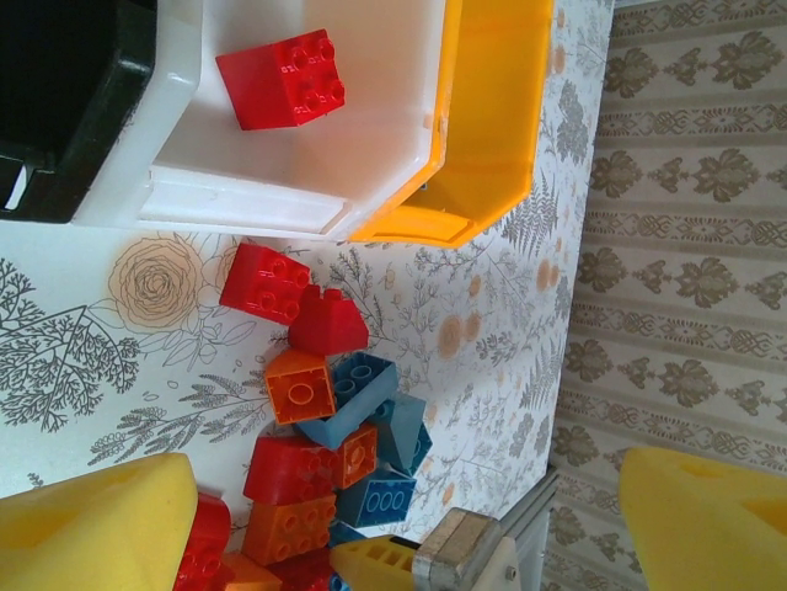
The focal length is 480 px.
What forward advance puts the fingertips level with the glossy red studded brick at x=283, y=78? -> 13.8 cm.
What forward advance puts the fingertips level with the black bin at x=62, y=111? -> 6.0 cm.
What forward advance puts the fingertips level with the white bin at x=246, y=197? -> 11.0 cm.
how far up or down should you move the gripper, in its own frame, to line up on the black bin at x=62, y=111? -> Up 6.1 cm.
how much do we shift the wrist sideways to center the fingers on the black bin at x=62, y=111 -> Left 8.8 cm.
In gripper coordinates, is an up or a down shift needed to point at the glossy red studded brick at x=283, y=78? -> Up.
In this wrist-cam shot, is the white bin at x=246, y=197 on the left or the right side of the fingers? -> Left.
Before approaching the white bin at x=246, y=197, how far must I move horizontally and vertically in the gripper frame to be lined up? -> Left 6.0 cm and up 2.6 cm.
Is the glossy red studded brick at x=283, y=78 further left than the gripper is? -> Yes.
